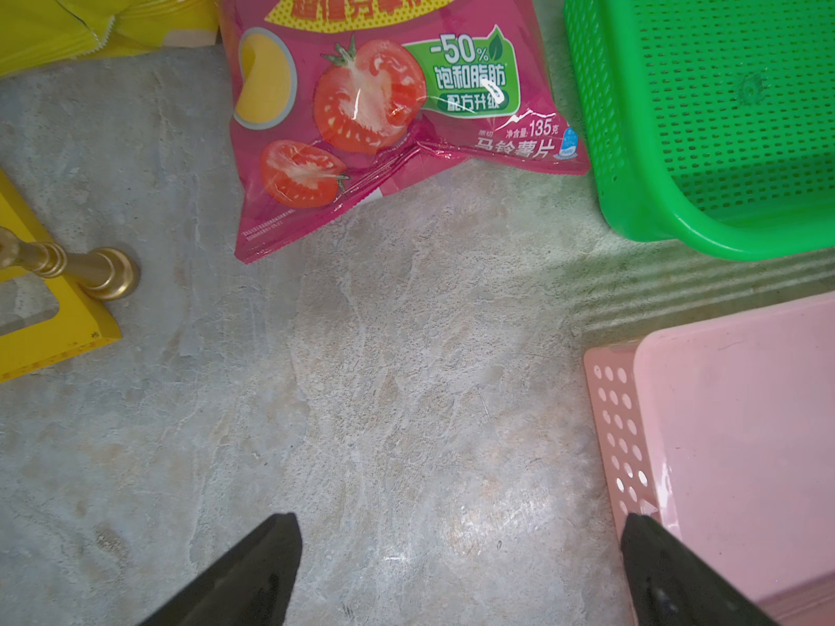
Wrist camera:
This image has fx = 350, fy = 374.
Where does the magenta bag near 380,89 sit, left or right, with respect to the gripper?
left
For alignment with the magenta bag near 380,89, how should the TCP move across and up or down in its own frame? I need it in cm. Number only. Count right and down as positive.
(-3.8, -10.6)
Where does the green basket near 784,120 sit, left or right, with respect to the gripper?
right
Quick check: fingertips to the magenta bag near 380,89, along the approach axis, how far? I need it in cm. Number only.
12.7
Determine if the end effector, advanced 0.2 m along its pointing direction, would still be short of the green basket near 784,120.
Yes.
